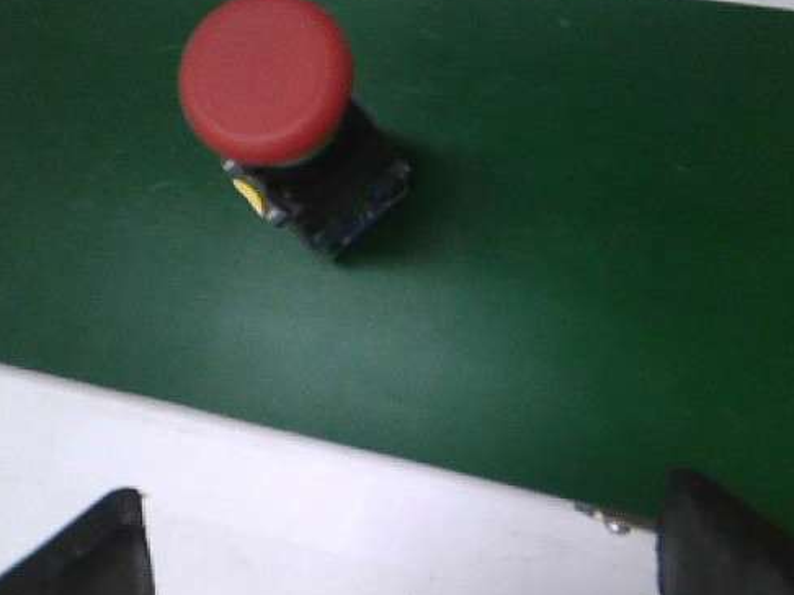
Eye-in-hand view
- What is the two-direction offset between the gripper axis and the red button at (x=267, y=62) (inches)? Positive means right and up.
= [-1.2, 2.5]
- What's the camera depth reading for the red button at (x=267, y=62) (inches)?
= 6.3
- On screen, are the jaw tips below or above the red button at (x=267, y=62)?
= below
